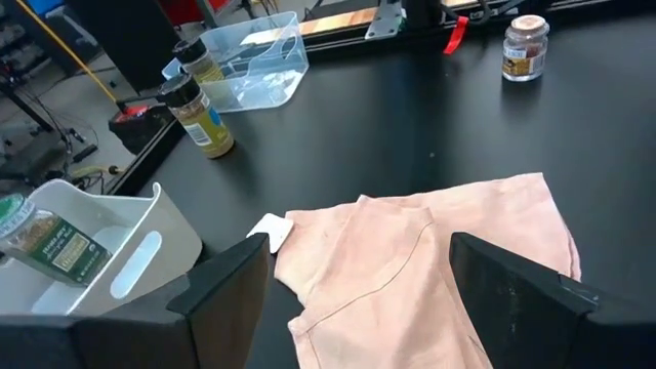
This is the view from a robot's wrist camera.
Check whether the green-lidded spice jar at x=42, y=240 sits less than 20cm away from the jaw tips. No.
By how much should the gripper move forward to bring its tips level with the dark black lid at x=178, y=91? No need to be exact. Approx. 12in.
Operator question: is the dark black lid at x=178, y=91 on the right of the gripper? No.
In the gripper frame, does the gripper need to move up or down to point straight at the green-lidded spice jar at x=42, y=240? Down.
